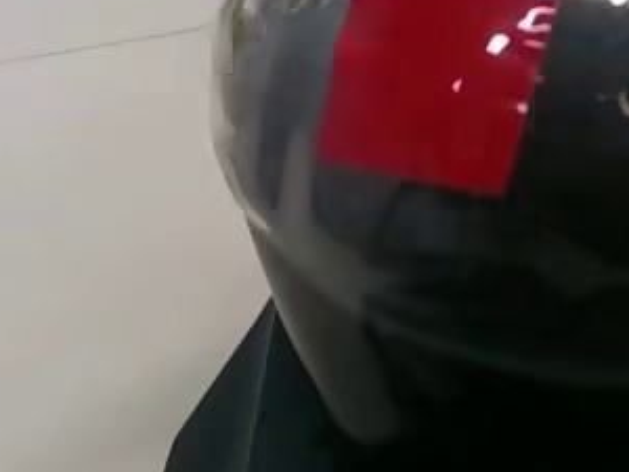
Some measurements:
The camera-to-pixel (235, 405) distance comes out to 68 mm.
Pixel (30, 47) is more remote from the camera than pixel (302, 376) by 210 mm.
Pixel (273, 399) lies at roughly 67 mm from the camera.
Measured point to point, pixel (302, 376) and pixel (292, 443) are 7 mm apart.
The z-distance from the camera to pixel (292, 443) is 64 mm.
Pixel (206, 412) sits 70 mm from the camera.
